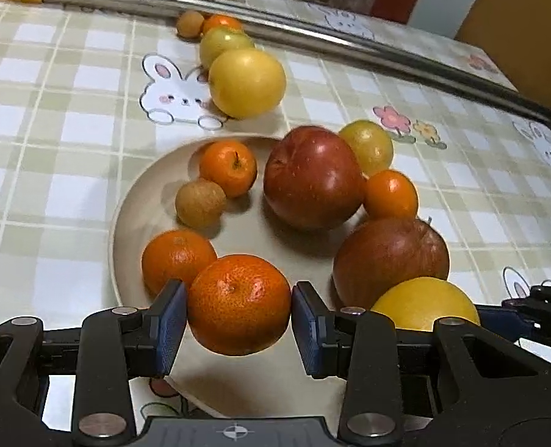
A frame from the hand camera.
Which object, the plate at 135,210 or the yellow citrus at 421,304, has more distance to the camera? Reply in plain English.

Between the yellow citrus at 421,304 and the plate at 135,210, the one that lies farther from the camera is the plate.

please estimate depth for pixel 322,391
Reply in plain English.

From the lens, pixel 322,391 is about 0.221 m away.

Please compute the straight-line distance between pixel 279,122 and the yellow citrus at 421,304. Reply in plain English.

The distance from pixel 279,122 to the yellow citrus at 421,304 is 0.230 m.

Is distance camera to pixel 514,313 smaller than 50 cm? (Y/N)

Y

